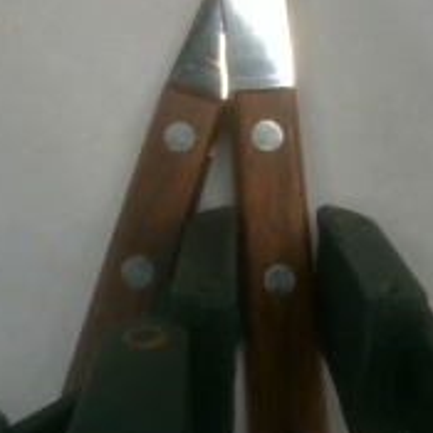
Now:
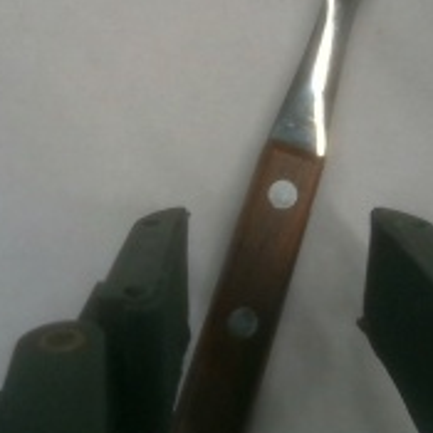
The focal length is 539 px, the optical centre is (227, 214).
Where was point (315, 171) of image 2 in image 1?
moved
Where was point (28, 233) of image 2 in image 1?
out of view
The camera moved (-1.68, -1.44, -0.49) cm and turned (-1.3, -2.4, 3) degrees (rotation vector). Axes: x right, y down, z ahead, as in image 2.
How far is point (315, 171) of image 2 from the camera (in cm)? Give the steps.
Match in image 1: it moved, so can't triangulate
Estimated depth ≈ 11.3 cm
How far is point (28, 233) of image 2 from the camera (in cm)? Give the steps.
Match in image 1: out of view, so can't triangulate
Estimated depth ≈ 11.9 cm
